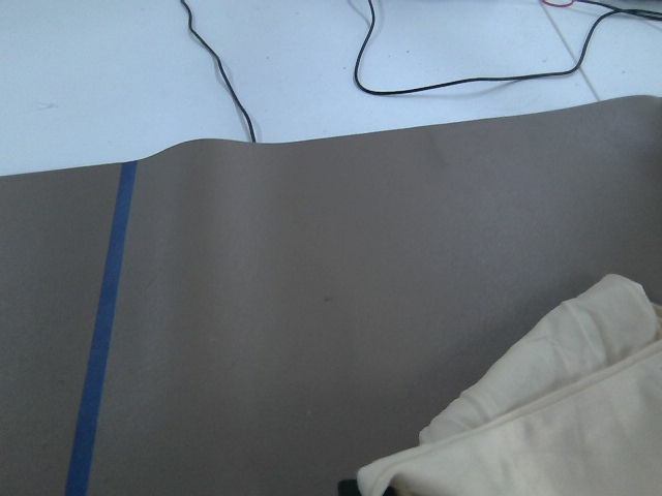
1. Distance from camera to the spot at pixel (x=595, y=441): does it exceed 400 millimeters? Yes or no?
No.
2. Measure the spot at pixel (x=355, y=43) to the spot at pixel (x=395, y=44), straight line. [millimetres]
46 millimeters.
3. what depth is the spot at pixel (x=395, y=44) at
[millimetres]
547 millimeters.
